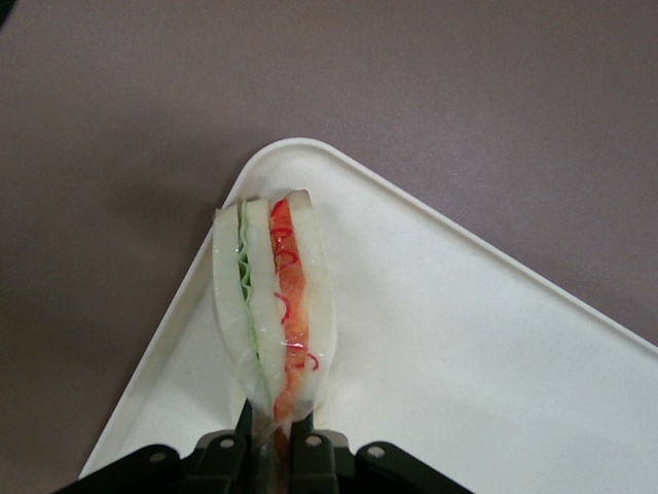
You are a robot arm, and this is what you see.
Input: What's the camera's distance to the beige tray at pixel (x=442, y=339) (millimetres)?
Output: roughly 230 millimetres
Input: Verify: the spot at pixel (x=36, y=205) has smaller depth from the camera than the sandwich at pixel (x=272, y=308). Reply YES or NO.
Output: NO
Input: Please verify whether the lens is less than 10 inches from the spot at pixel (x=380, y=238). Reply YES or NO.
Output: YES
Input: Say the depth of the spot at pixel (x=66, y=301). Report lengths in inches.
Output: roughly 9 inches
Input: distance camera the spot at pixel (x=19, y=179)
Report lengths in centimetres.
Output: roughly 21 centimetres
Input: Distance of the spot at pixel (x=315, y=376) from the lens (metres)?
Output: roughly 0.14 metres
